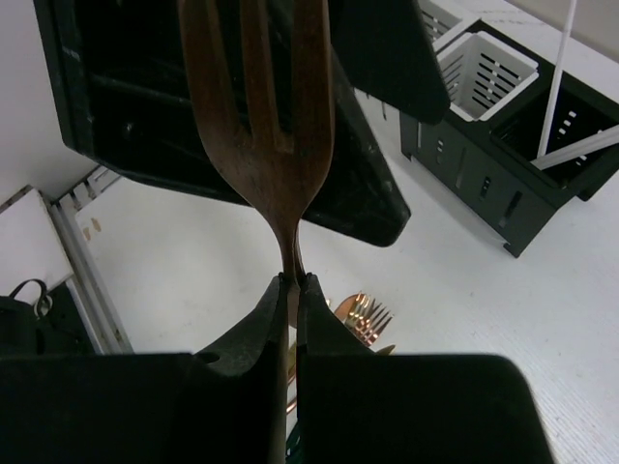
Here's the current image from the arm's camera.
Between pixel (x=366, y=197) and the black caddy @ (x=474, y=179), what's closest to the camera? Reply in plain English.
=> Looks like pixel (x=366, y=197).
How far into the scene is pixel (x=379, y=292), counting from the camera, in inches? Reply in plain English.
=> 17.1 inches, roughly.
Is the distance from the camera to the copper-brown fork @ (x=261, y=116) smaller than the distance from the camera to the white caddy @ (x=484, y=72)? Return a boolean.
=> true
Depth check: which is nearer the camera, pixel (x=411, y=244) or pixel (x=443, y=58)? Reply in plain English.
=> Pixel (x=443, y=58) is closer.
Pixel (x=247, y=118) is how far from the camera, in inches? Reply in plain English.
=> Maybe 3.7 inches.
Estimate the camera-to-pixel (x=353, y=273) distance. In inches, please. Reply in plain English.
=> It's roughly 17.7 inches from the lens.
